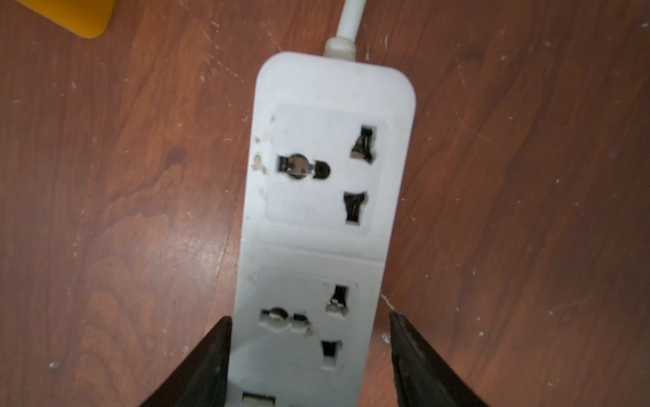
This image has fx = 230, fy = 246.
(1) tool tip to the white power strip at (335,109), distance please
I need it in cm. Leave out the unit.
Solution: 8.1
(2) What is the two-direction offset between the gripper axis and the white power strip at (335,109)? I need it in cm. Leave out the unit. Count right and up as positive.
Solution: (0.5, 8.0)
